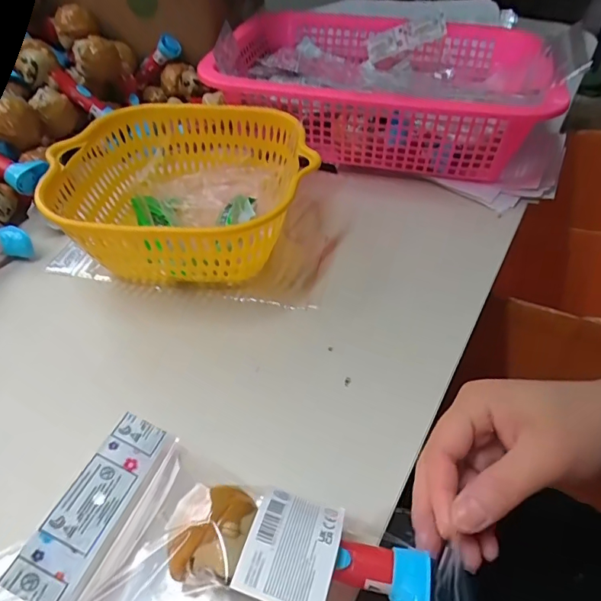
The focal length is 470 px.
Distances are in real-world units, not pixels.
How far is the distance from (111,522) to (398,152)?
1.304 feet

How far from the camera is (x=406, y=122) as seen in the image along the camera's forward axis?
1.425 feet

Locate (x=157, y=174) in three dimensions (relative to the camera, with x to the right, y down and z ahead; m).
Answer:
(-0.144, -0.127, 0.477)

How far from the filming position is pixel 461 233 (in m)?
0.478

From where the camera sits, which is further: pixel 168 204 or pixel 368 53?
pixel 368 53

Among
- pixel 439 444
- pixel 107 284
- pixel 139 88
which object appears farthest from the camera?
pixel 139 88

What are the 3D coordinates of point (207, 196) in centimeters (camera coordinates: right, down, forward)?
(-8.9, -9.9, 45.0)

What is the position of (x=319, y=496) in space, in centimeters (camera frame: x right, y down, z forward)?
(1.2, 13.0, 31.3)

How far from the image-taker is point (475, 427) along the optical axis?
26.3 cm

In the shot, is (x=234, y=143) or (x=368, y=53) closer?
(x=234, y=143)

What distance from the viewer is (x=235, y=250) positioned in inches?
13.44

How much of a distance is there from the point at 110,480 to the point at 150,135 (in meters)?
0.337

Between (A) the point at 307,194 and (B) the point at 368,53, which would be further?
(B) the point at 368,53

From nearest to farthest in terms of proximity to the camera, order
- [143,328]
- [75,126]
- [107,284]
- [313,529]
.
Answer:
1. [313,529]
2. [143,328]
3. [107,284]
4. [75,126]

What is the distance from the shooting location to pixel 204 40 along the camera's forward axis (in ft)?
1.773

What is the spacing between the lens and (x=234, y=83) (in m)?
0.444

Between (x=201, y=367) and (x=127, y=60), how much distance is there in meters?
0.412

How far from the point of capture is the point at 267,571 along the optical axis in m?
0.206

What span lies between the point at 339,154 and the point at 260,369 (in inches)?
10.18

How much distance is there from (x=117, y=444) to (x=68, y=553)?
5.7cm

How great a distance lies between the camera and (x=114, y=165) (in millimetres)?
444

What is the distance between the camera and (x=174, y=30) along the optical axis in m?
0.552

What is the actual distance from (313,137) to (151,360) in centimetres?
27.6
